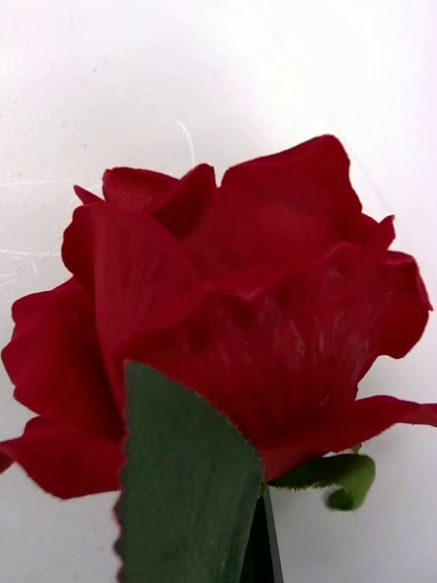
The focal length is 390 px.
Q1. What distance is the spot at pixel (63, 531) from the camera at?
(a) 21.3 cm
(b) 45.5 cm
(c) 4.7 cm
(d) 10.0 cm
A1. d

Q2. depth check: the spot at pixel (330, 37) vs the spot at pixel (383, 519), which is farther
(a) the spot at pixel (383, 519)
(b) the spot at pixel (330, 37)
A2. b

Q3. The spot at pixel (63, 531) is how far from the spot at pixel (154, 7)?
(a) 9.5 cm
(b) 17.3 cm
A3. b

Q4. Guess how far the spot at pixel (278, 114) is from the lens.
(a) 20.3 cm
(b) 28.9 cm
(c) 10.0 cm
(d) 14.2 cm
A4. d

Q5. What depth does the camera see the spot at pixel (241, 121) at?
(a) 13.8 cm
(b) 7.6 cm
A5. a

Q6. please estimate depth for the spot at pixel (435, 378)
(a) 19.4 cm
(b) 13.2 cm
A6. b

